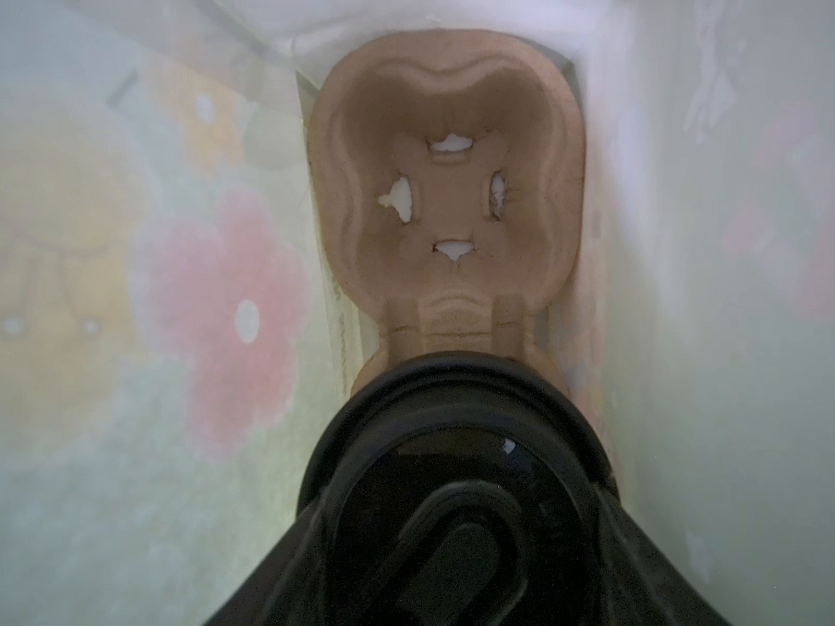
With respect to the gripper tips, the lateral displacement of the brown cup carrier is 0.002m left.
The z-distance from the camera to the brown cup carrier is 0.183m.
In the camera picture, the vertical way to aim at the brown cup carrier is up.
